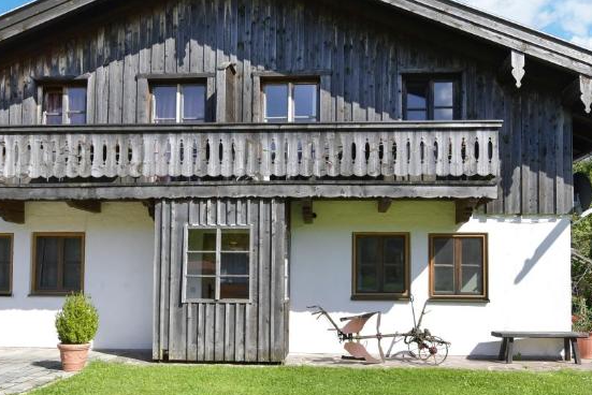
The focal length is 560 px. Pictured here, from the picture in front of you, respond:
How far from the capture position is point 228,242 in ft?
33.5

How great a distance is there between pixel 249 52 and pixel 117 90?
113 inches

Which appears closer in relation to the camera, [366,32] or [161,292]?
[161,292]

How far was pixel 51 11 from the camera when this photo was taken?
11.6m

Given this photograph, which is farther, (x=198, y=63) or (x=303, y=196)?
(x=198, y=63)

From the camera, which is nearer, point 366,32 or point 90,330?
point 90,330

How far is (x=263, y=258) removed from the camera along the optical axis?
10.0m

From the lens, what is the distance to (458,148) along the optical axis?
1014 centimetres

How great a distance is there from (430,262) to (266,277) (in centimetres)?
336

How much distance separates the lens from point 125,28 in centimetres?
1233

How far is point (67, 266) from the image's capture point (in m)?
11.7

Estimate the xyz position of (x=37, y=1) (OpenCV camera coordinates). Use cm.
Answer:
(-507, -379, 1154)

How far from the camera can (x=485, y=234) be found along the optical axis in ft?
36.2

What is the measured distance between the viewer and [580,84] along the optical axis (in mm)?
10523

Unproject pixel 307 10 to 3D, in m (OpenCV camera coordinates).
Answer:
(0.25, -3.79, 12.03)

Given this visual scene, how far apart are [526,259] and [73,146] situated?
8.93 m

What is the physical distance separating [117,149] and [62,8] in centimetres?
324

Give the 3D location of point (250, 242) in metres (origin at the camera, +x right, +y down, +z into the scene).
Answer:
(-0.81, 0.82, 10.09)

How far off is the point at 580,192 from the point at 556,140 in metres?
1.30

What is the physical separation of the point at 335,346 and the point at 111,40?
7930 mm

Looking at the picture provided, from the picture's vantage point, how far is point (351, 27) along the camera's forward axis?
11932 millimetres
